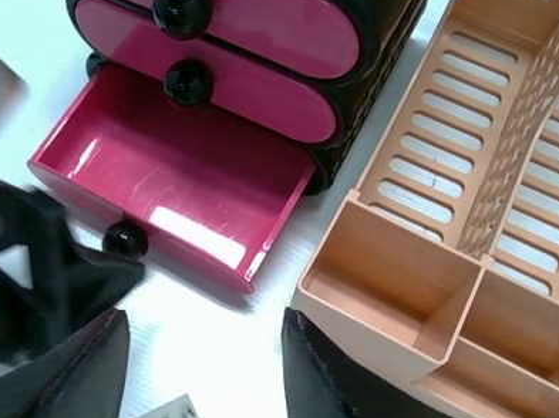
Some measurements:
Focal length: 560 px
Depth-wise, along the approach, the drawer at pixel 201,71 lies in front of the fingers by 8.3 in.
